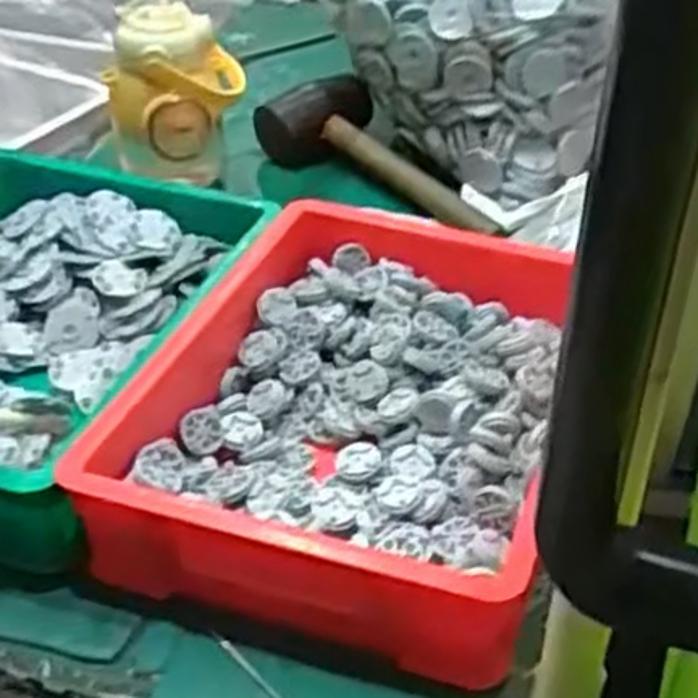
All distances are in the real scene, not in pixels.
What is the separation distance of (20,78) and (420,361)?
100.7 cm

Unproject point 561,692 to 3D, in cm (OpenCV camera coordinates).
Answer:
(10.2, 16.5, 49.9)

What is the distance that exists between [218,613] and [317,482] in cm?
11.0

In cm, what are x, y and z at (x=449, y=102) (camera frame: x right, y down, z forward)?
(9.8, -23.8, 101.1)

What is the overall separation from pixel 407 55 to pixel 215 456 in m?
0.476

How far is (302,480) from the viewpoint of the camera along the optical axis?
0.683 meters

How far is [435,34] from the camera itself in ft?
3.187

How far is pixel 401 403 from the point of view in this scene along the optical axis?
0.730m

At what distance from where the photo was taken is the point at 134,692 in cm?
58.5

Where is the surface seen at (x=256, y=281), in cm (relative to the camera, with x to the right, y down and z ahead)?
(-6.7, -4.9, 77.7)

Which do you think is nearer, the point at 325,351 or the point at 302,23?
the point at 325,351

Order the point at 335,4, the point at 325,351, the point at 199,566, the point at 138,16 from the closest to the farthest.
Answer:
1. the point at 199,566
2. the point at 325,351
3. the point at 138,16
4. the point at 335,4

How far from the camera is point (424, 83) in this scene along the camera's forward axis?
3.287 ft

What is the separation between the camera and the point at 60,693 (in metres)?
0.590

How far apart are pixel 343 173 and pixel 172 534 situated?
1.960ft

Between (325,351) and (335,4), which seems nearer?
(325,351)

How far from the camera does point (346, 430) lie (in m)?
0.726

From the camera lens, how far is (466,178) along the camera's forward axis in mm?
1061

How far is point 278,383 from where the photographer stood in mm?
755

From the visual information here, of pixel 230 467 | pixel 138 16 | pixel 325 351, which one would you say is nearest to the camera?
pixel 230 467

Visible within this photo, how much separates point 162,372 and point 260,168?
44.7 cm

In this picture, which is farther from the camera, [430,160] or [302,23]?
[302,23]

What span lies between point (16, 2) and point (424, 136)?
2.670 feet
